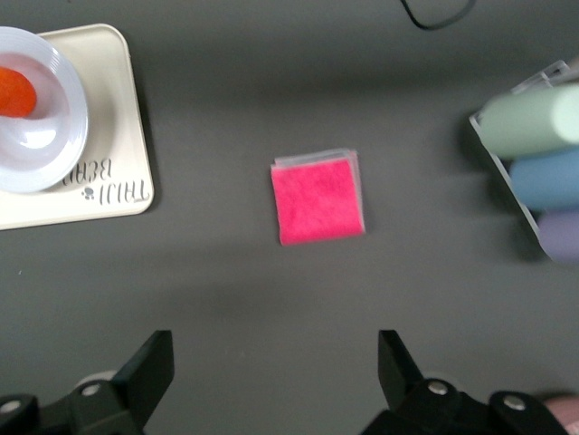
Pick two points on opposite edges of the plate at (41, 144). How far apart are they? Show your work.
Physical size ≈ 20.4 cm
Opposite edges: (44, 40), (44, 188)
Size in the image = 188 - 40 = 148 px
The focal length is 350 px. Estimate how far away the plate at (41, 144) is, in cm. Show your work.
Distance from the camera = focal length × physical size / size in the image = 350 × 20.4 / 148 = 48.2 cm
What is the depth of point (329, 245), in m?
0.52
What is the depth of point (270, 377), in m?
0.56
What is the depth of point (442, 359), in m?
0.54
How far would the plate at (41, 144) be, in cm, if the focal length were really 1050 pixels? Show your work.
Distance from the camera = focal length × physical size / size in the image = 1050 × 20.4 / 148 = 144.7 cm
